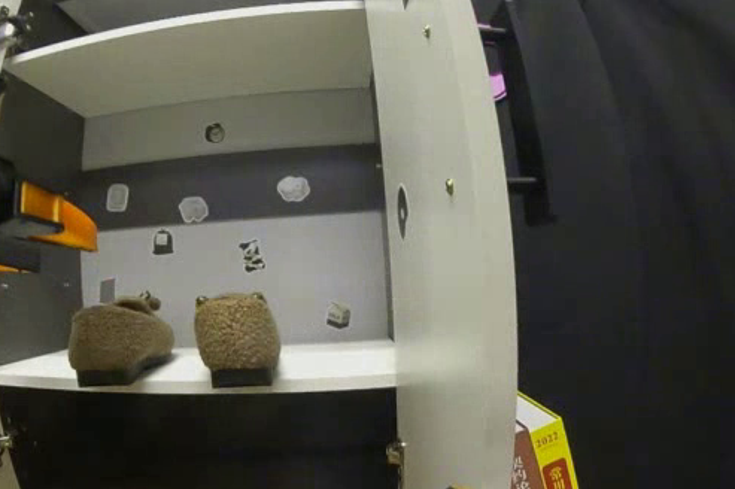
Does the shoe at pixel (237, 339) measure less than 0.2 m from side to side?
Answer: yep
